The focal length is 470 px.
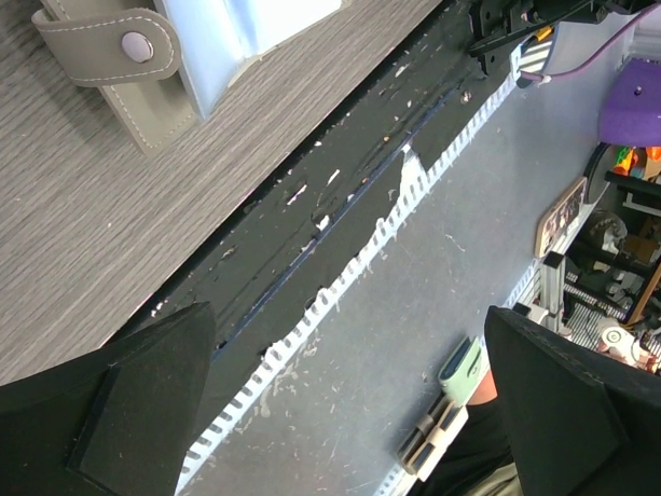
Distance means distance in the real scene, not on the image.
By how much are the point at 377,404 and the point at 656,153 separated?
0.691 metres

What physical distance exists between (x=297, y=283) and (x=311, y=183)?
72 millimetres

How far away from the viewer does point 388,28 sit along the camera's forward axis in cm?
31.1

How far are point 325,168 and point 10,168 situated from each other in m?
0.177

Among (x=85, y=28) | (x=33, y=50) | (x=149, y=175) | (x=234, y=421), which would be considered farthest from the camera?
(x=234, y=421)

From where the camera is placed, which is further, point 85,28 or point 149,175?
point 149,175

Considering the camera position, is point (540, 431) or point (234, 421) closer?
point (540, 431)

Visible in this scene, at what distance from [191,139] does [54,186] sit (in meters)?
0.066

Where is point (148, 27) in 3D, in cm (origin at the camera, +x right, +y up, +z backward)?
(-5.5, 6.6, -14.3)

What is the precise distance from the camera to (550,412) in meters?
0.096

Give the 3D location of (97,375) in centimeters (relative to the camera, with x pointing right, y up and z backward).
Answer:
(-4.3, -2.3, -8.7)

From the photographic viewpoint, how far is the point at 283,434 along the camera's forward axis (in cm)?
39.5

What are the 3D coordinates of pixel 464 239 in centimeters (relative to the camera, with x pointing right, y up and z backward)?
(14.8, 0.9, -50.8)

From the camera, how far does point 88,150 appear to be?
0.209m

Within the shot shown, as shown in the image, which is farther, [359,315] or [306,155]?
[359,315]

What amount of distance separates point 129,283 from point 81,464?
180 millimetres

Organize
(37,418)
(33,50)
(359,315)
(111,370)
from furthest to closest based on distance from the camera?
(359,315) > (33,50) > (111,370) > (37,418)

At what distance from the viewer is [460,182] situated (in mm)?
455

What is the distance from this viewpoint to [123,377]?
3.65 inches

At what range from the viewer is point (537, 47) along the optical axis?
1.528ft

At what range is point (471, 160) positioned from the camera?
45.2cm

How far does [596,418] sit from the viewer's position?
0.255ft

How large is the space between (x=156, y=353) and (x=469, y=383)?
607 mm
